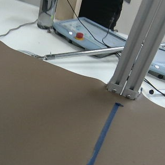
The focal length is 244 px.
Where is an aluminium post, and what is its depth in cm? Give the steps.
Position in the image: (148, 33)
Opposite edges: (134, 20), (164, 33)
Size in pixels = sqrt((164 - 134)^2 + (33 - 20)^2) = 33 px
Real size ≈ 5.8 cm
Distance from the camera = focal length * real size / size in pixels = 244 * 5.8 / 33 = 42.9 cm
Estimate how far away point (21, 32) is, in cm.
100.3
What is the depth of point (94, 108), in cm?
49.8
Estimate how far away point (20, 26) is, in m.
1.06
